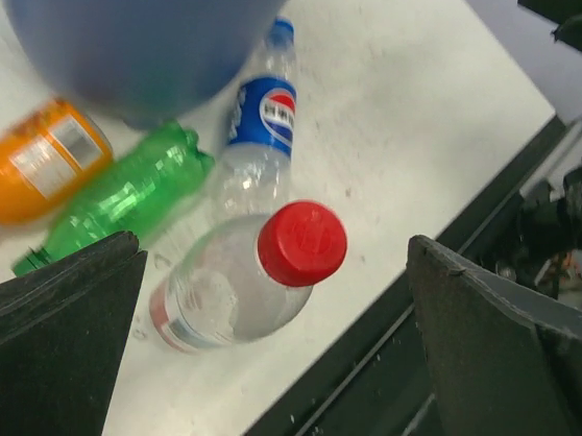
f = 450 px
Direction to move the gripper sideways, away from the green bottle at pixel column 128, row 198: right.
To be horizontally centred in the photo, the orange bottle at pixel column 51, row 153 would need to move right.
